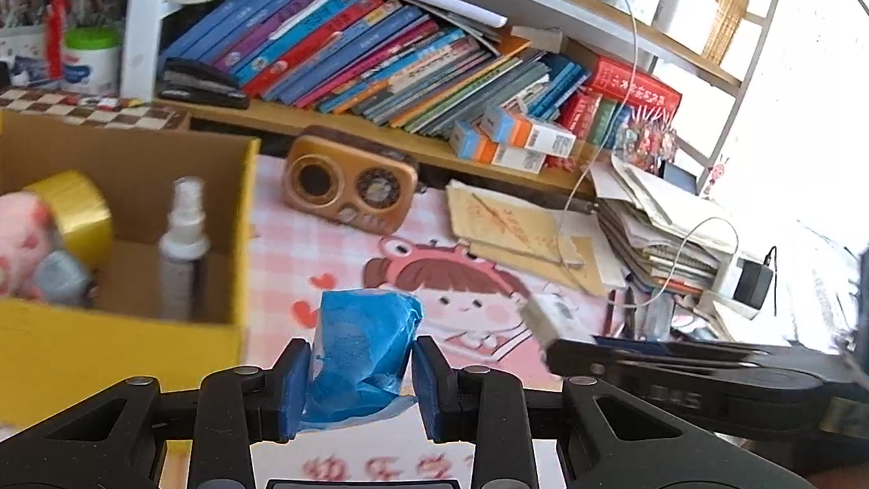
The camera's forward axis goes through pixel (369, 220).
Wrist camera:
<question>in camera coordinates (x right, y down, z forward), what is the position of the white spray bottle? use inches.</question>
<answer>(-4.7, 0.3, 12.1)</answer>
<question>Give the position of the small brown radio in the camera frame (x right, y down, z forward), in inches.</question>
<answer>(-1.1, -2.2, 19.7)</answer>
